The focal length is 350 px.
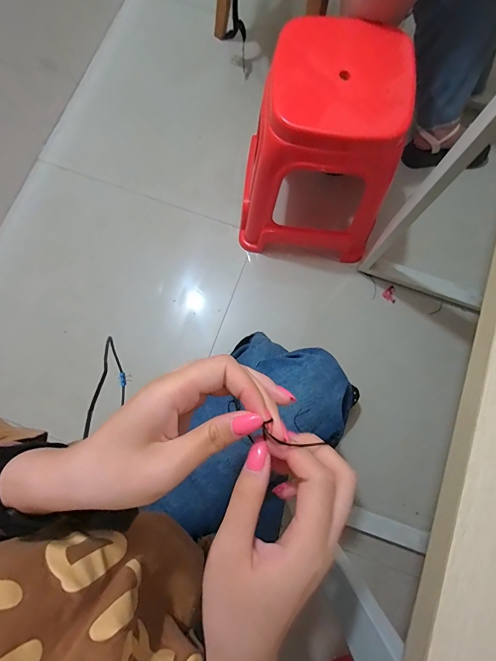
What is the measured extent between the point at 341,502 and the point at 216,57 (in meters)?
1.626

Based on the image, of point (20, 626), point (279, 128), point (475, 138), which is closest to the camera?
point (20, 626)

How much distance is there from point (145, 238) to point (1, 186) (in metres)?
0.490

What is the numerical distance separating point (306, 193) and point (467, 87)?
50.6 cm

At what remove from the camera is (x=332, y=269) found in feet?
3.694

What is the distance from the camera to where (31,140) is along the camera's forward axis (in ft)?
4.040

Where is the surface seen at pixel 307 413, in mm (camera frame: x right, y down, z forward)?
(69, 97, 406)

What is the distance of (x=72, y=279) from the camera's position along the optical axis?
1.161 meters

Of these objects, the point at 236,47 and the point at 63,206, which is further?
the point at 236,47

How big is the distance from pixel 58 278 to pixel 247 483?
117.9cm

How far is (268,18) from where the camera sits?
4.754 feet

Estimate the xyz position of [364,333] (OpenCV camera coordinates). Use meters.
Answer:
(0.363, 0.010, 1.082)

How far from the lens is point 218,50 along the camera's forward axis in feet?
4.396

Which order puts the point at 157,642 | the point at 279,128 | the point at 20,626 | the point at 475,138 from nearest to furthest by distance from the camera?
the point at 20,626 → the point at 157,642 → the point at 475,138 → the point at 279,128

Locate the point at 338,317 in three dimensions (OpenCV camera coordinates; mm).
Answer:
(290, -41, 1121)

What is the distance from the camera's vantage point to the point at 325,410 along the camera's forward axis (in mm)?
415

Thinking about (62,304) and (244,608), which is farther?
(62,304)

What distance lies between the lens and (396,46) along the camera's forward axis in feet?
2.334

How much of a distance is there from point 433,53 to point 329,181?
403mm

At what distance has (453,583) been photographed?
0.247 metres

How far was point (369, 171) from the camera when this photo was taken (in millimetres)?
779

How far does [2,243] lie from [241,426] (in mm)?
1317

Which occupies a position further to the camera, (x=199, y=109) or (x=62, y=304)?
(x=199, y=109)
